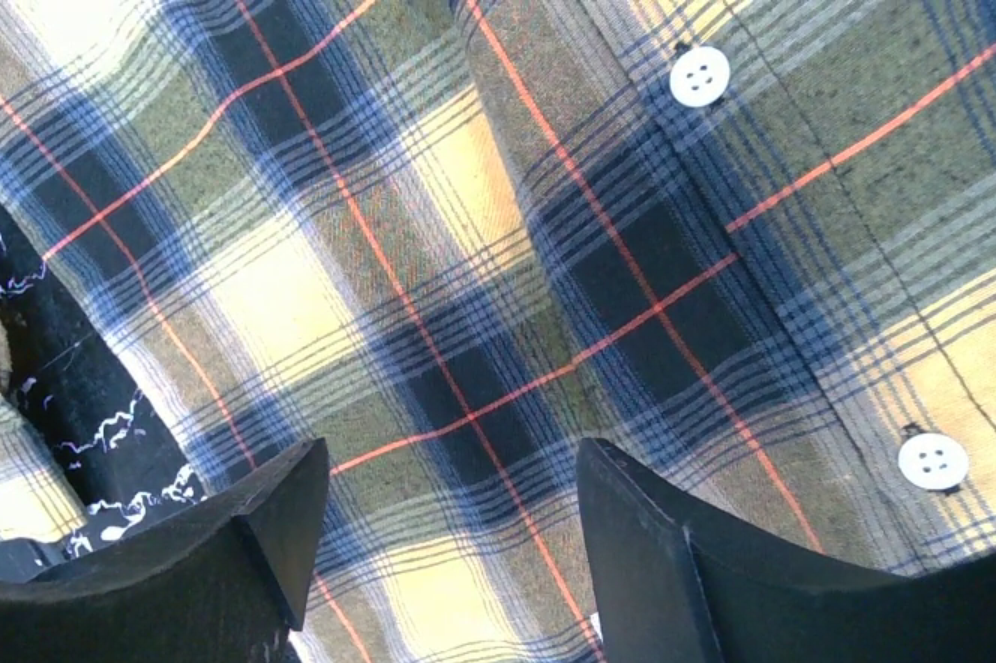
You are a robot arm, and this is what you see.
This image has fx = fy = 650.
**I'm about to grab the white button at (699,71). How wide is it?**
1.2 centimeters.

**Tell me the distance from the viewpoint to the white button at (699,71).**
14.3 centimeters.

